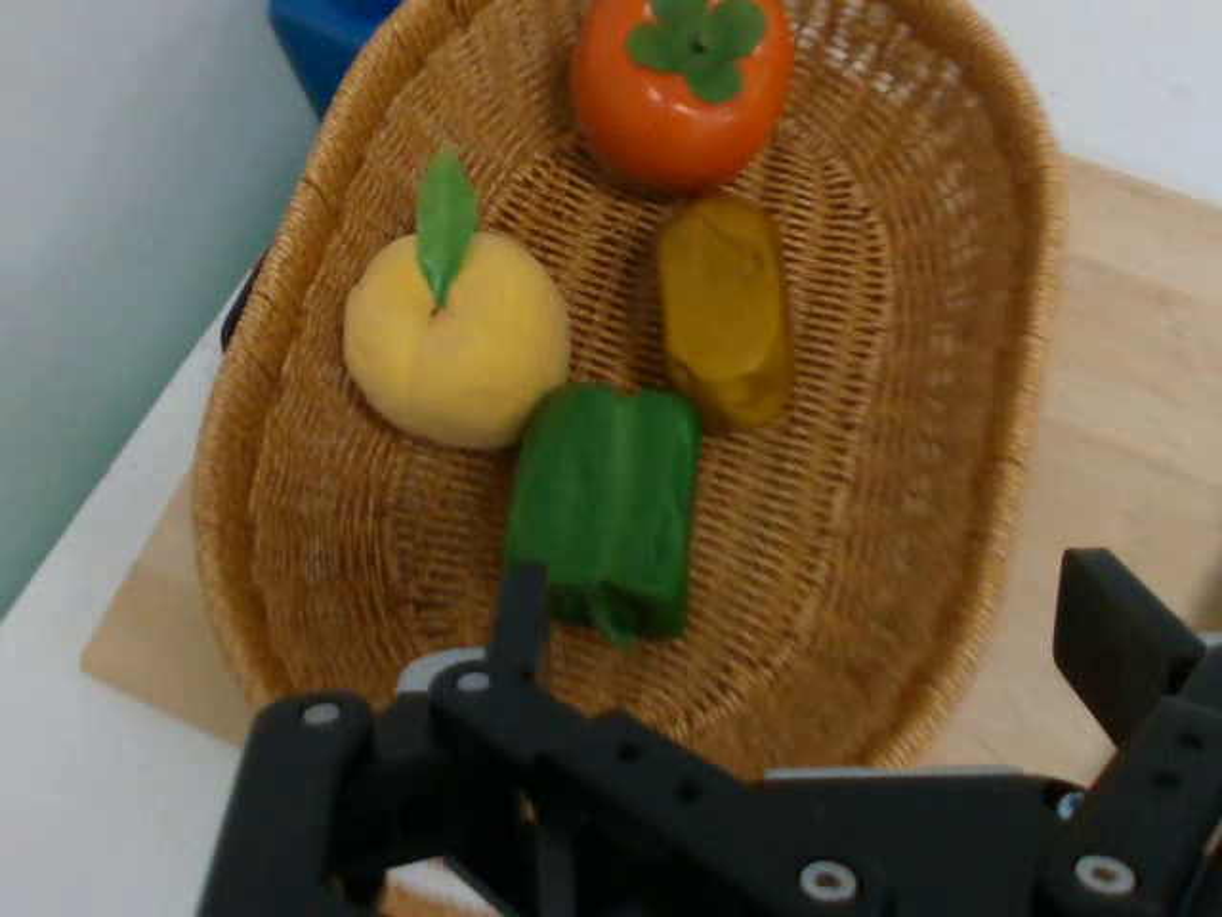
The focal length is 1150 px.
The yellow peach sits three hundred ninety-two millimetres from the camera.
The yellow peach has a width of seventy-nine millimetres.
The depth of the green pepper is three hundred seventy-five millimetres.
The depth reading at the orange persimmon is four hundred twenty-nine millimetres.
